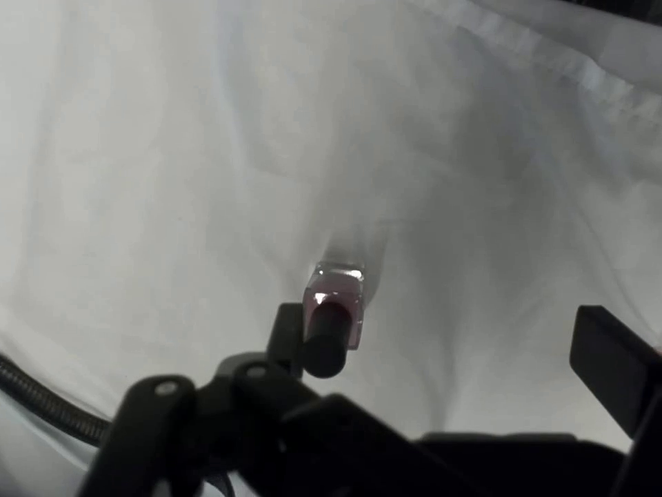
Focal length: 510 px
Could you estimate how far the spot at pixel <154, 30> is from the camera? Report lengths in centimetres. 24.1
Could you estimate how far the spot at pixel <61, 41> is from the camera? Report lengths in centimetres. 24.6
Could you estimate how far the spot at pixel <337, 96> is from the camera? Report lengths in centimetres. 24.0
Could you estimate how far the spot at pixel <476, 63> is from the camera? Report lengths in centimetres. 23.0
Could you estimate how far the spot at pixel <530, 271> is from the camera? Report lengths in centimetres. 25.0
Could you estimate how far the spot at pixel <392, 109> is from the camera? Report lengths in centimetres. 23.9
